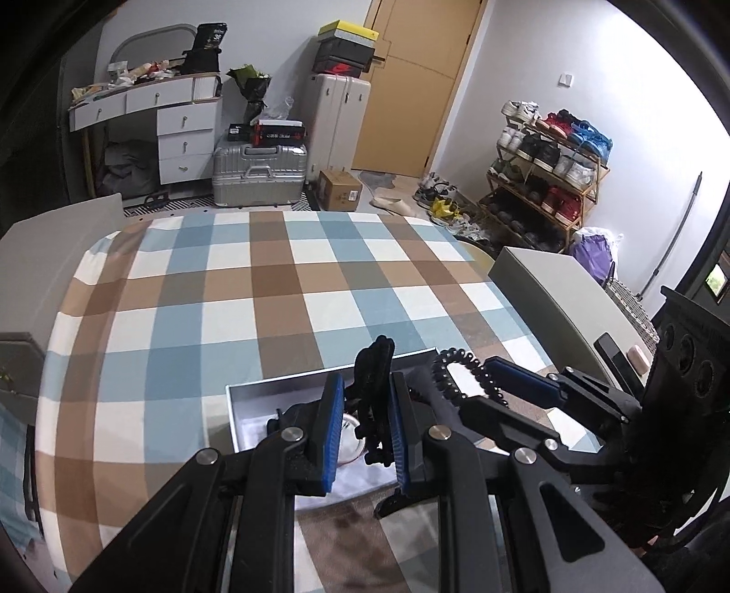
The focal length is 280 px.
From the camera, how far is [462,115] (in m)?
1.827

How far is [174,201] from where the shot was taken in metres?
1.243

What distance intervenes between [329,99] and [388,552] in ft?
5.479

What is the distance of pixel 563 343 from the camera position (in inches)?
15.34

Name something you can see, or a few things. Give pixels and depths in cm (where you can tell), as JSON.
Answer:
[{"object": "phone", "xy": [612, 351]}, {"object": "tablecloth", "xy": [273, 292], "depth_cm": 34.1}, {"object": "open grey box", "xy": [246, 405], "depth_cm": 20.4}]

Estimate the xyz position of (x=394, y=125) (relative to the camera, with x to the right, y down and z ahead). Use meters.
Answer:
(0.228, -1.476, 1.866)

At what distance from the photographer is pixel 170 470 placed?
0.166m

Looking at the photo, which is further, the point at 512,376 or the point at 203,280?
the point at 203,280

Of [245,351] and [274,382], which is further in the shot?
[245,351]

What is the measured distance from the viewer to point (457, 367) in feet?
0.503

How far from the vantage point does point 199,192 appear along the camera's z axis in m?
1.317

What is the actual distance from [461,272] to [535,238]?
3.787 feet

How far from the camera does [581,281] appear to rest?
0.527 metres

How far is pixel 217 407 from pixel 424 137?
8.087ft

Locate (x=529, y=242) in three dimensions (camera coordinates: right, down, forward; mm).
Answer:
(889, -375, 1307)

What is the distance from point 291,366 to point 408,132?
7.527 ft

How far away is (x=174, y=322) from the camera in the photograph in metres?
0.269

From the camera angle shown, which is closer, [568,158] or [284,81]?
[568,158]
